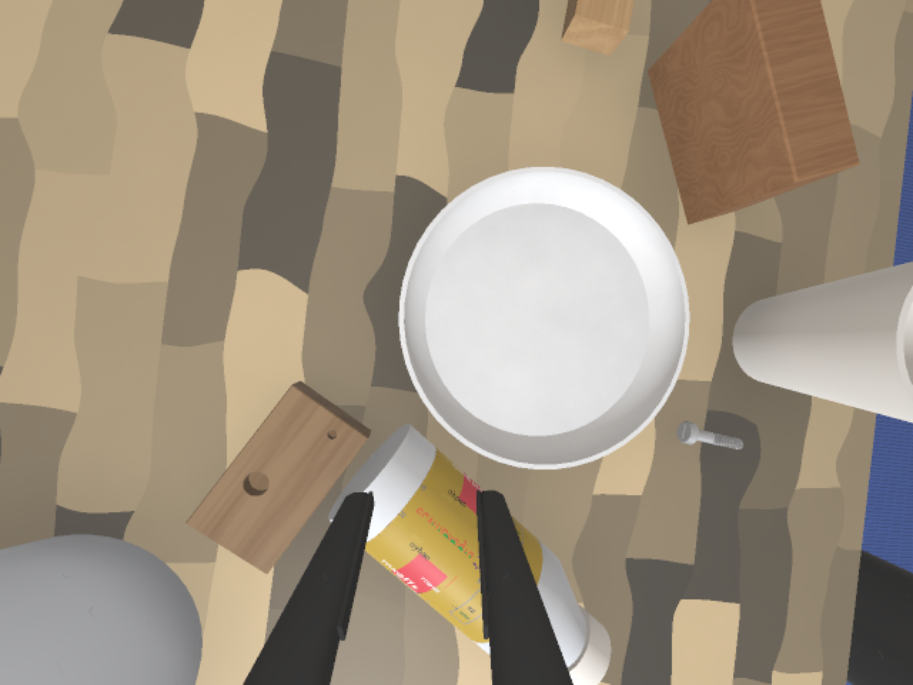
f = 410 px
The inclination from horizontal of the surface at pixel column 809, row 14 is 0 deg.
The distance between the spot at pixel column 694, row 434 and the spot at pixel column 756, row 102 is 148mm.
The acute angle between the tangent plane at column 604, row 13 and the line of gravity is 90 deg.
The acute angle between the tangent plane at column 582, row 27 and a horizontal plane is 90 deg.
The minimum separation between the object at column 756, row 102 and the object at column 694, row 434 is 103mm.
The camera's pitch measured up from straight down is 8 deg.
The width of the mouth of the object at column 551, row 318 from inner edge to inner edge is 135mm.
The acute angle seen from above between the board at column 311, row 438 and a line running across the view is 53 deg.
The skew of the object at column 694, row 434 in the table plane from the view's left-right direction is 13 deg.
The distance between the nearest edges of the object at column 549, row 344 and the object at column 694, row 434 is 25mm.
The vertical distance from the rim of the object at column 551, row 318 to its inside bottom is 13mm.
